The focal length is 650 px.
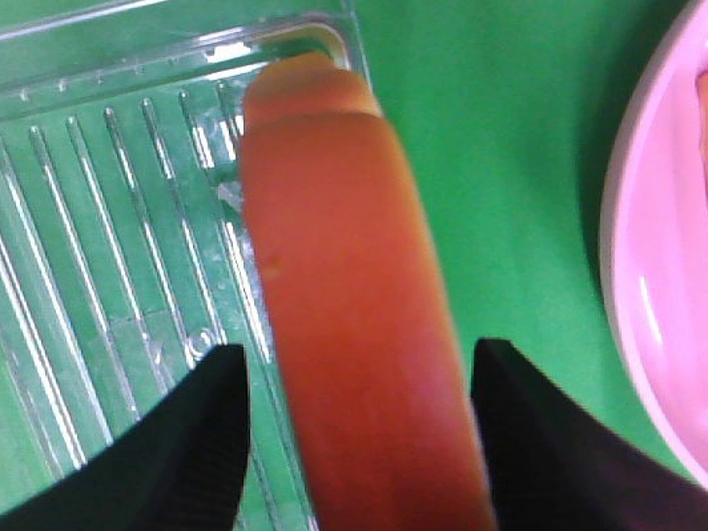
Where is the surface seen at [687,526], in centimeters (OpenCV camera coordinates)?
(3.3, 2.5, 6.7)

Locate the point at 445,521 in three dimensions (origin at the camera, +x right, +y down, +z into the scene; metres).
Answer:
(0.009, 0.026, 0.069)

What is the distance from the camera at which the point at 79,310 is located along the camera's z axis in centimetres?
20.4

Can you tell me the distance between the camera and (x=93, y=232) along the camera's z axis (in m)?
0.20

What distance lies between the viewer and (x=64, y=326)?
0.20 meters

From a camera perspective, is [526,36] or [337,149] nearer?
[337,149]

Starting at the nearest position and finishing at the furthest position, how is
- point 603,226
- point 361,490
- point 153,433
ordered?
point 361,490 → point 153,433 → point 603,226

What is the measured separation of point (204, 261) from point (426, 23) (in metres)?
0.10

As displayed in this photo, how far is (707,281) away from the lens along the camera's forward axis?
204mm

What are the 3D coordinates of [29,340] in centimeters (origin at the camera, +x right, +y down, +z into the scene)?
(-9.9, 2.3, 20.6)

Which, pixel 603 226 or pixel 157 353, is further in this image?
pixel 157 353

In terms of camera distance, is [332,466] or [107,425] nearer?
[332,466]

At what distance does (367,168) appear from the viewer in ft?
0.23

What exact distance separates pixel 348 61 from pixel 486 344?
0.10 m

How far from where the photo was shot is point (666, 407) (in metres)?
0.19

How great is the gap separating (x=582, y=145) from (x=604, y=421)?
9.4cm

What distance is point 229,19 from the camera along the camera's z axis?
0.18 metres

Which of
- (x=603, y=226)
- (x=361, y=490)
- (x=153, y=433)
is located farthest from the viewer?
(x=603, y=226)

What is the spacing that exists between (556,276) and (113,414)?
0.484 ft

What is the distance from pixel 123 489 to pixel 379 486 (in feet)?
0.10

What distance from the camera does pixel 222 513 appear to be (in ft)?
0.35

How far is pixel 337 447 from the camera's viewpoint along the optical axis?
6.8cm
